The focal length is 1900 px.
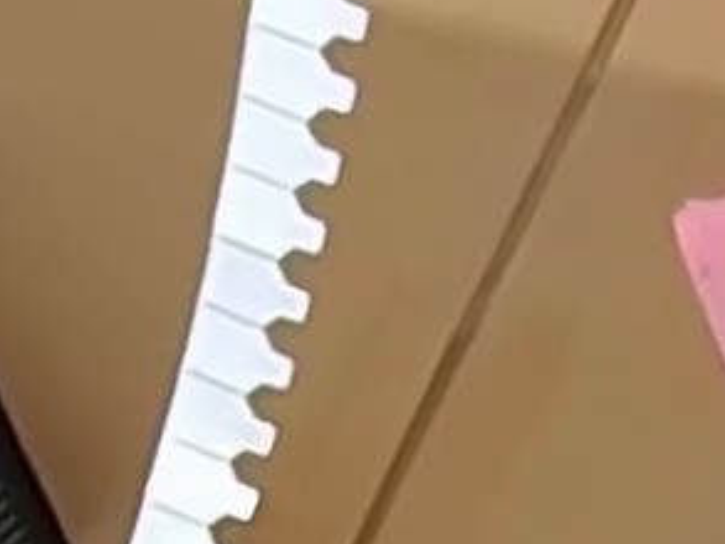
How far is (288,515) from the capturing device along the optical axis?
2.041 ft

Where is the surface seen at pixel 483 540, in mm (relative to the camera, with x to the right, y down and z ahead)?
(39, 86, 612)

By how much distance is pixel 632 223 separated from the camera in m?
0.677

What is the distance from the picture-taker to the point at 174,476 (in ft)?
1.730

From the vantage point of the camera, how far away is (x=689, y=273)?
2.159ft

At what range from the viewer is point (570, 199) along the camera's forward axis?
0.687 meters

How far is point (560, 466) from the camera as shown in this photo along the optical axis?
2.043ft

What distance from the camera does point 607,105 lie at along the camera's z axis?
0.715 meters

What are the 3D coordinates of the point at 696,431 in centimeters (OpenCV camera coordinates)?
(11.0, 5.3, 62.2)

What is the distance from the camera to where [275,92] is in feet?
1.563

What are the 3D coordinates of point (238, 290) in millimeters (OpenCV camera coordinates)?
(-32, 5, 506)

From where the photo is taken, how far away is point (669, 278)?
0.660 metres
